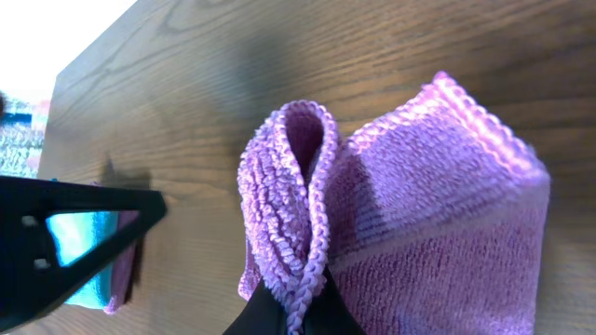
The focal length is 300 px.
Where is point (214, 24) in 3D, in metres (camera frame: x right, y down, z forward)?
(-0.093, -0.163, 0.346)

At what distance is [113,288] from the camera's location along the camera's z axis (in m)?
0.34

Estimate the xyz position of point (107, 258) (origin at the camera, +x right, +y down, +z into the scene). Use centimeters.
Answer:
(-9.9, 4.9, 15.8)

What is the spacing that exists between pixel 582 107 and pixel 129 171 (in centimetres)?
45.4

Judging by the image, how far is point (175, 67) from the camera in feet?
1.26

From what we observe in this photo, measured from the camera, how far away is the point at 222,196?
0.29 metres

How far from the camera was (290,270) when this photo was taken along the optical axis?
0.08m

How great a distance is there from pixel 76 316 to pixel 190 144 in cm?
34.0

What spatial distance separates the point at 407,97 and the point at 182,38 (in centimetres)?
31.5

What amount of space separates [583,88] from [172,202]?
0.34 meters

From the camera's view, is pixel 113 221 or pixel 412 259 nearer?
pixel 412 259

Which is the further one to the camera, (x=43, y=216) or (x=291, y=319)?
(x=43, y=216)

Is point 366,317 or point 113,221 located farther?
point 113,221

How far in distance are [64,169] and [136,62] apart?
0.969ft

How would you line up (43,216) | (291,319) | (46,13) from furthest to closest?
(46,13)
(43,216)
(291,319)

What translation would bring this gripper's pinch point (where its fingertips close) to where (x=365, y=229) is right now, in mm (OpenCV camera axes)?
(29, -9, 28)

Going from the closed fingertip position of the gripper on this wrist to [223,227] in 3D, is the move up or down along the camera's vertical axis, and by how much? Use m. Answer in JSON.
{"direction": "down", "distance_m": 0.022}

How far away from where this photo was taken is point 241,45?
0.31 m

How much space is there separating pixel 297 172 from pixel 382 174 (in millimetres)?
49

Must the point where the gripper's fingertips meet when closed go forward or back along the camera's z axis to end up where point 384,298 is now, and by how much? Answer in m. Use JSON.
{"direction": "forward", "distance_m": 0.030}

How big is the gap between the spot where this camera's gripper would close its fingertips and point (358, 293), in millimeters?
43

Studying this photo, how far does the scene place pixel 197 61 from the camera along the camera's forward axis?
0.35 metres

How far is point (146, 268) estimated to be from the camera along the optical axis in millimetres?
348

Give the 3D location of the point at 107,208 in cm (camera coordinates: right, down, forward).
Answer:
(-10.5, 2.4, 16.7)

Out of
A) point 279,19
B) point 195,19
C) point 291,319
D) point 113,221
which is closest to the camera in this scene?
point 291,319

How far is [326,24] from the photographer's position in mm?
244

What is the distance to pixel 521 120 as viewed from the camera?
15.4 cm
